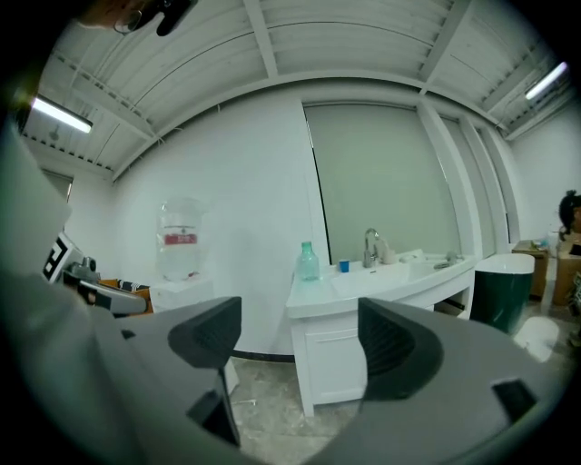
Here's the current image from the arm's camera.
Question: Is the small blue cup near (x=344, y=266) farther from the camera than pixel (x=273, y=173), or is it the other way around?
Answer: Looks like pixel (x=273, y=173).

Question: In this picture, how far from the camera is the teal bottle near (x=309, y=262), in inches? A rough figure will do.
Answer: Somewhere near 31 in.

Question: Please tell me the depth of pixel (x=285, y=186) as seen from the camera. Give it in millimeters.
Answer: I'd estimate 1018 mm.

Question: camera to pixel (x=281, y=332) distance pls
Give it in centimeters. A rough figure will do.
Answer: Pixel (x=281, y=332) sits about 92 cm away.

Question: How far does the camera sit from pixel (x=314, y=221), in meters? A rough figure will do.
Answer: 0.96 m or so.

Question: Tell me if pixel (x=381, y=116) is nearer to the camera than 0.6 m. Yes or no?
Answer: No

